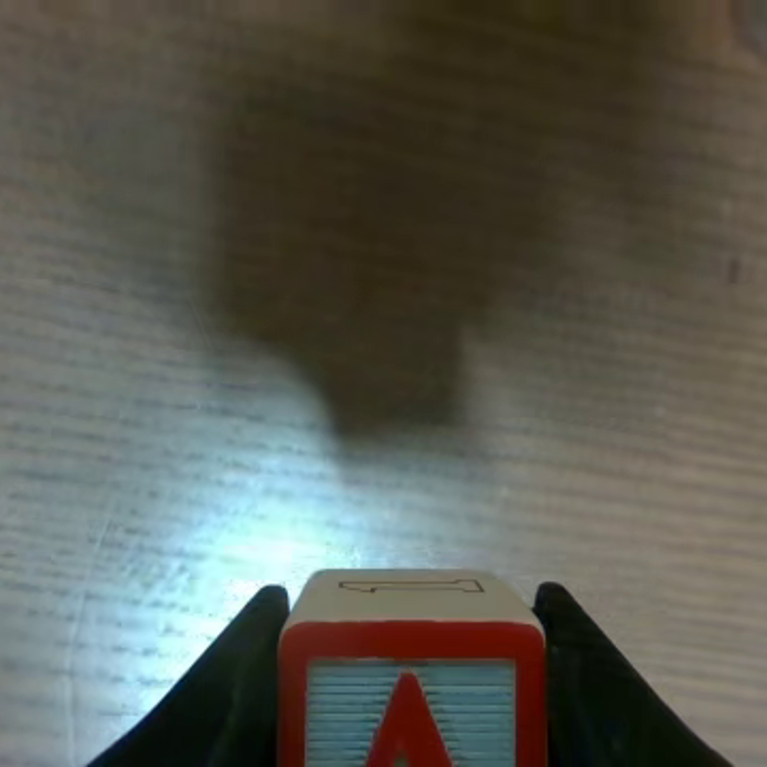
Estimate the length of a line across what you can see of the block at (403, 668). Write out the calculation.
Actual size ≈ 2.7 cm
Edges: (280, 668), (544, 668)
Size in pixels = 544 − 280 = 264 px
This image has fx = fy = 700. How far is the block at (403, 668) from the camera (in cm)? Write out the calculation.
Distance from the camera = focal length × actual size / size in pixels = 700 × 2.7 / 264 = 7.2 cm
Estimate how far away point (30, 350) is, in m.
0.12
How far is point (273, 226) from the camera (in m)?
0.12
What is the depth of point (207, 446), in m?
0.13
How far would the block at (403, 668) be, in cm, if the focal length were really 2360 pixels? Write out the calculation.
Distance from the camera = focal length × actual size / size in pixels = 2360 × 2.7 / 264 = 24.1 cm
